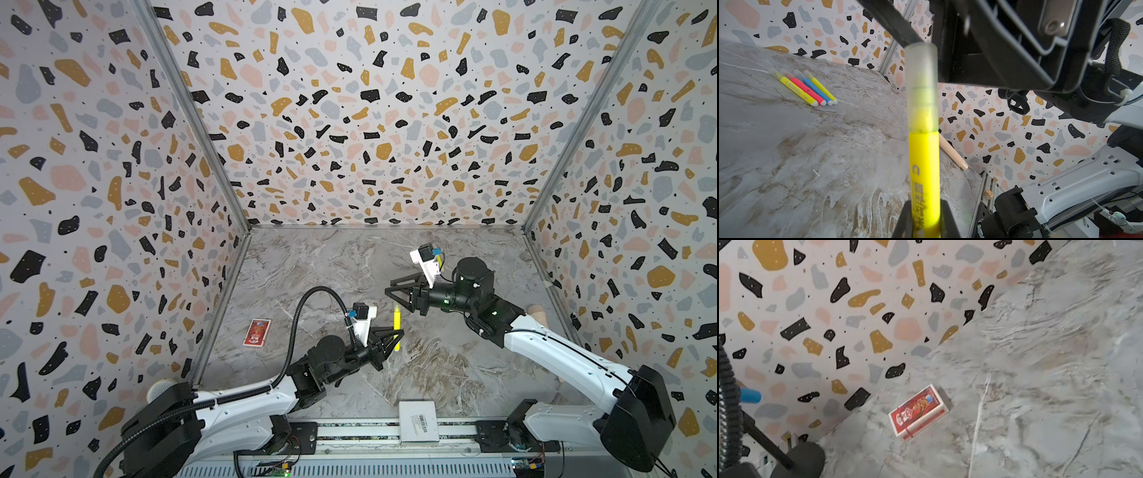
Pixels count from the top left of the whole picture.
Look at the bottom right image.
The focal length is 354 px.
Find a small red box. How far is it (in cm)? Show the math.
Pixel: (920, 411)
Edge pixels: (893, 429), (942, 396)
Apparent span = √((942 − 893)² + (429 − 396)²) = 59 px
True span ≈ 9.2 cm
Depth = focal length × true span ÷ apparent span = 354 × 9.2 ÷ 59 = 55.2 cm
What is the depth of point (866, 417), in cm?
65.6
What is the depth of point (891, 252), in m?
0.674
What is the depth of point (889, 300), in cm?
70.5
